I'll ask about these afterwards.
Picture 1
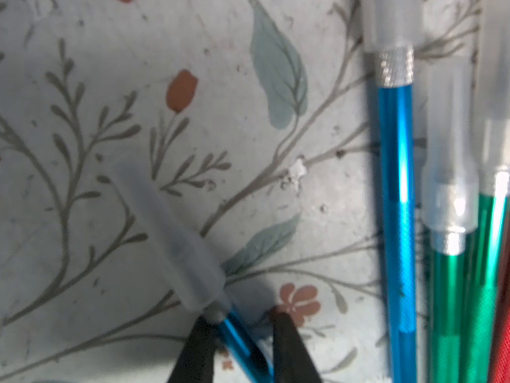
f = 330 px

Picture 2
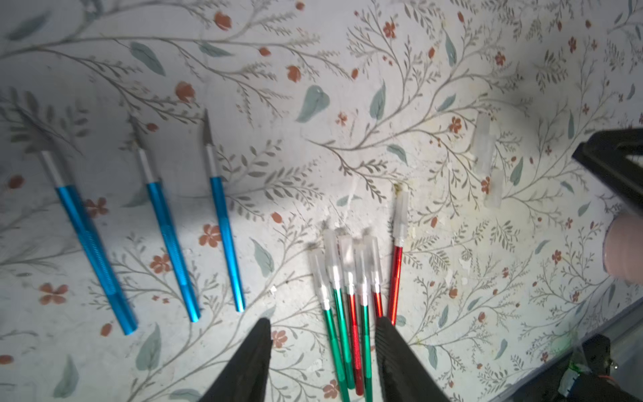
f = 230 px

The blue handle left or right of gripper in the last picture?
left
